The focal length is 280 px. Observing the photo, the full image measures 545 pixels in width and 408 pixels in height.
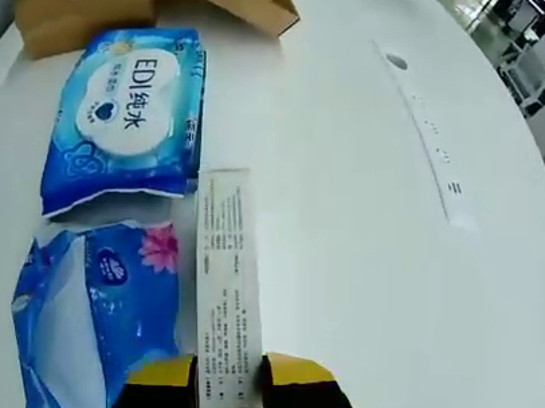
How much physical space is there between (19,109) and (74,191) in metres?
0.163

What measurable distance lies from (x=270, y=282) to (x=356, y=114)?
0.197 metres

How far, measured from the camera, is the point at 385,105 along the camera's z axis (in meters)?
0.307

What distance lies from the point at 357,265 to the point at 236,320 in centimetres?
13.1

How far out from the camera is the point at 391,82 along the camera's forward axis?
334 mm

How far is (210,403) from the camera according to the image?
0.089 m

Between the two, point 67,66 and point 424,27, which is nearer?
point 67,66

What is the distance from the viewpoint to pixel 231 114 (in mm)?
239

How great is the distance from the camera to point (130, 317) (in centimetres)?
11.3

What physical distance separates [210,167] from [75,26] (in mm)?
222

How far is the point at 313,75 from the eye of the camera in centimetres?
29.0

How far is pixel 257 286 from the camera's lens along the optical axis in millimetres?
124

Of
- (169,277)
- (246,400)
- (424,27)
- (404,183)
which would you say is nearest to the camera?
(246,400)

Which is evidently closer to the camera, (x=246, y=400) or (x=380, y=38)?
(x=246, y=400)

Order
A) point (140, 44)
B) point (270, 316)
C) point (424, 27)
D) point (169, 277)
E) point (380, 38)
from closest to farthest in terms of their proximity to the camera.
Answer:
point (169, 277) < point (270, 316) < point (140, 44) < point (380, 38) < point (424, 27)

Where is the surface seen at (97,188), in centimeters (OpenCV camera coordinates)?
(-10.3, -1.1, 14.5)

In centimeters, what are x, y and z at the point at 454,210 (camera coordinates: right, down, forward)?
(20.9, 0.1, 27.6)

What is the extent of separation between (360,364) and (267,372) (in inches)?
5.09

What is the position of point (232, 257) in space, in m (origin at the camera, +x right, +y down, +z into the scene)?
(-0.018, 0.024, 0.128)

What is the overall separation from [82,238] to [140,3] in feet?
0.774

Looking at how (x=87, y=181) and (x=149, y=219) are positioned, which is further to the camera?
(x=149, y=219)

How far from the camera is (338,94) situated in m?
0.288

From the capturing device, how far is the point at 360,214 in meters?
0.234
